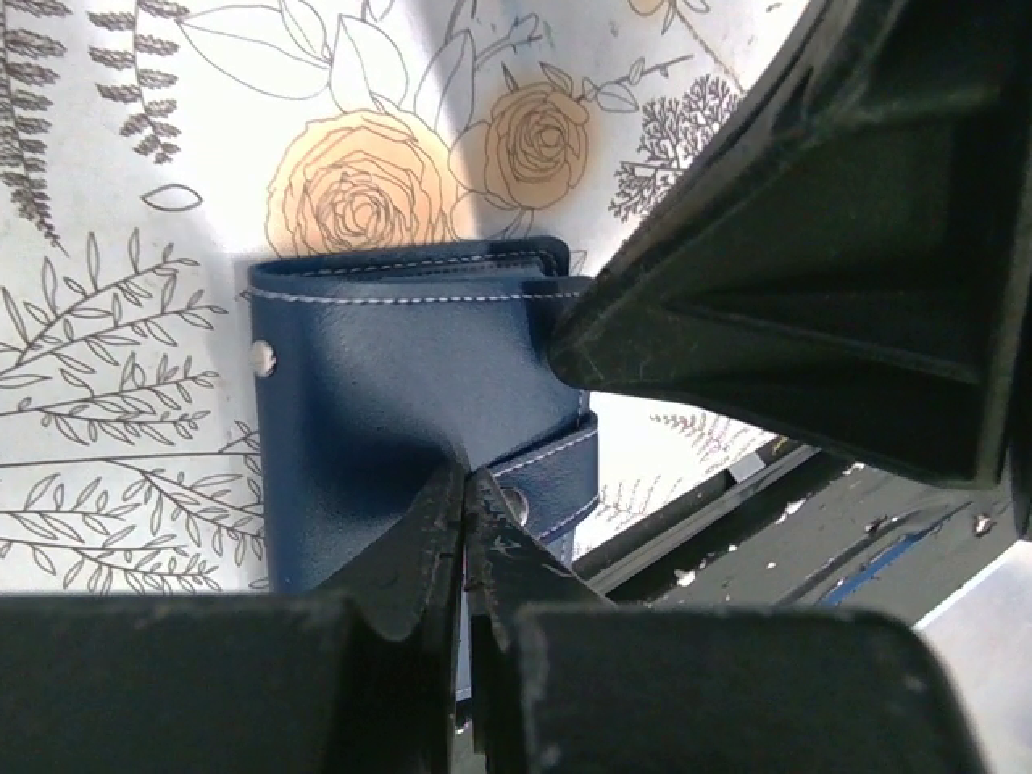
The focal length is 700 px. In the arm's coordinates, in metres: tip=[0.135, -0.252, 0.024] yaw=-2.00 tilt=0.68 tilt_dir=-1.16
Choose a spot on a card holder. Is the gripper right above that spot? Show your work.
Card holder: at (403, 378)
Going straight down, the gripper lands at: (426, 450)
Offset right in the picture ≈ -0.010 m
Offset up in the picture ≈ 0.025 m
Picture right, in the arm's axes = (cos(yaw), sin(yaw)) = (cos(-2.00), sin(-2.00)) = (-0.416, -0.909)
Picture up, in the arm's axes = (-sin(yaw), cos(yaw)) = (0.909, -0.416)
Move = offset right × picture right + offset up × picture up = -0.010 × (-0.416, -0.909) + 0.025 × (0.909, -0.416) = (0.027, -0.001) m
New position = tip + move = (0.135, -0.252) + (0.027, -0.001) = (0.162, -0.253) m
Distance to move = √(0.027² + (-0.001)²) = 0.027 m
Lined up (within 0.02 m)? 0.027 ≥ 0.02, so no
